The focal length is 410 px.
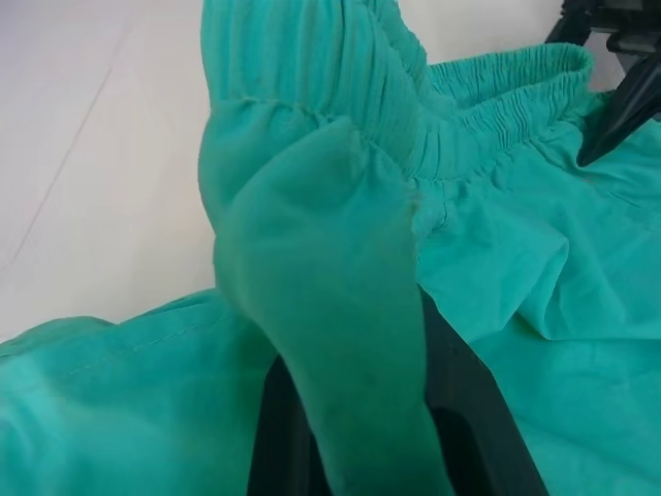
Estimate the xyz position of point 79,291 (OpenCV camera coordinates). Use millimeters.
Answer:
(-140, 24, 223)

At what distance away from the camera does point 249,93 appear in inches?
2.88

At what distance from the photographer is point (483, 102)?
0.148m

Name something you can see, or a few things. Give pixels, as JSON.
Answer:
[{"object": "teal-green soft cloth shorts", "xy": [341, 311]}]

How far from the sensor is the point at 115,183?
0.264 m

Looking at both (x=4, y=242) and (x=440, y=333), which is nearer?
(x=440, y=333)

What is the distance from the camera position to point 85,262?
233 mm

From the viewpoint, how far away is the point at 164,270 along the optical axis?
22.4 centimetres

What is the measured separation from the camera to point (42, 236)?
24.7cm

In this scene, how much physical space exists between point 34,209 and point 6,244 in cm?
2.8

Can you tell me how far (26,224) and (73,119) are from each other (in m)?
0.099

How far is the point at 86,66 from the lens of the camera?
0.343 meters

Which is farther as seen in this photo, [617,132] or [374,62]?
[617,132]

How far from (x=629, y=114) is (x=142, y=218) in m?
0.250

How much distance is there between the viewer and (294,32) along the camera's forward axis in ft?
0.226

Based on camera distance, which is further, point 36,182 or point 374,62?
point 36,182

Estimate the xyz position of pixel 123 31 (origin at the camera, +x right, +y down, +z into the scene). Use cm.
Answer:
(-19.1, -20.0, 36.7)
